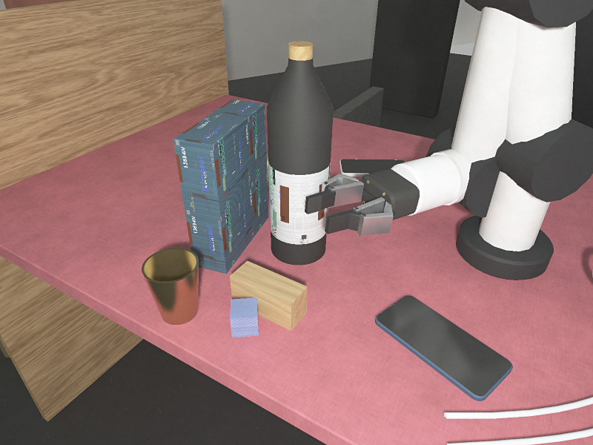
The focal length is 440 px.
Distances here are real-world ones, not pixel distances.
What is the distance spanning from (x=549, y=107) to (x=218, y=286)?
0.483m

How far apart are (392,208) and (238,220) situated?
22.9 centimetres

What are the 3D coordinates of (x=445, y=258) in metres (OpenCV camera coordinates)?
(0.234, 0.056, 0.684)

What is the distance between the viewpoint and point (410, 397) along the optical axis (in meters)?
0.480

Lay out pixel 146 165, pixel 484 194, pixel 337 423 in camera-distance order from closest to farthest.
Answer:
1. pixel 337 423
2. pixel 484 194
3. pixel 146 165

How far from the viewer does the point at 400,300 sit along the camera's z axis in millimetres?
594

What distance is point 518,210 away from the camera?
1.992 feet

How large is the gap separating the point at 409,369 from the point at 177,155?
388 mm

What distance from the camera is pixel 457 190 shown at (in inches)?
24.13

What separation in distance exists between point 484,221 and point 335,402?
0.365 metres

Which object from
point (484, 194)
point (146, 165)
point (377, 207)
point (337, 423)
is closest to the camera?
point (337, 423)

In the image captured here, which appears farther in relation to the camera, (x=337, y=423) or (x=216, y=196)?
(x=216, y=196)

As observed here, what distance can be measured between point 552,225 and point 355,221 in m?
0.438

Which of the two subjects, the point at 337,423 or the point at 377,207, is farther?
the point at 377,207

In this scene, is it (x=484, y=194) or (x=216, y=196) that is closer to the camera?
(x=216, y=196)

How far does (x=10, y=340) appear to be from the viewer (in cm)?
96.6

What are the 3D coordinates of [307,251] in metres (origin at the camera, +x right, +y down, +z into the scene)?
(0.016, 0.044, 0.655)

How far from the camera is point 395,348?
53.7 cm

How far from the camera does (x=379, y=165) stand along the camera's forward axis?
0.935m

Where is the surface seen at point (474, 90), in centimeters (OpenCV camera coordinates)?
(22.3, -16.5, 54.8)

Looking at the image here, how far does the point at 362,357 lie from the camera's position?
1.720 feet

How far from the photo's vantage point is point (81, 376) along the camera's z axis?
1.179 m

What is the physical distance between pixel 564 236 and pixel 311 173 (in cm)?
46.7
